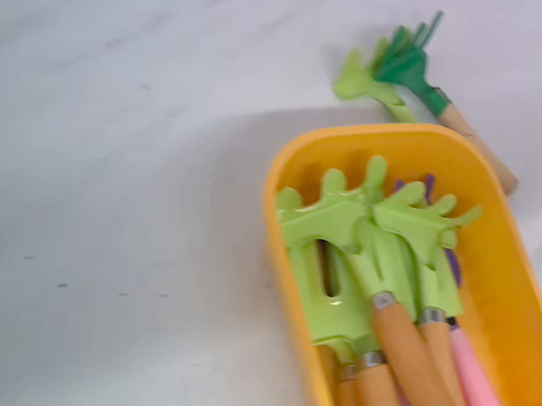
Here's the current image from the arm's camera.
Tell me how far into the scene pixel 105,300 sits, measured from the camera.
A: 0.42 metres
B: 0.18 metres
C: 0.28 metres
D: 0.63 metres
C
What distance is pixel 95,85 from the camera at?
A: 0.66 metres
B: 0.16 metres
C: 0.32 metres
C
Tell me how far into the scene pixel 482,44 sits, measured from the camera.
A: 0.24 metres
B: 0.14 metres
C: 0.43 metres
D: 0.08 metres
C
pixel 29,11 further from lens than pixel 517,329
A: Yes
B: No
A
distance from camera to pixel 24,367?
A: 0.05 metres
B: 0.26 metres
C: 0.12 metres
B
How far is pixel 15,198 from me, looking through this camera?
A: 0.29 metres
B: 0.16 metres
A
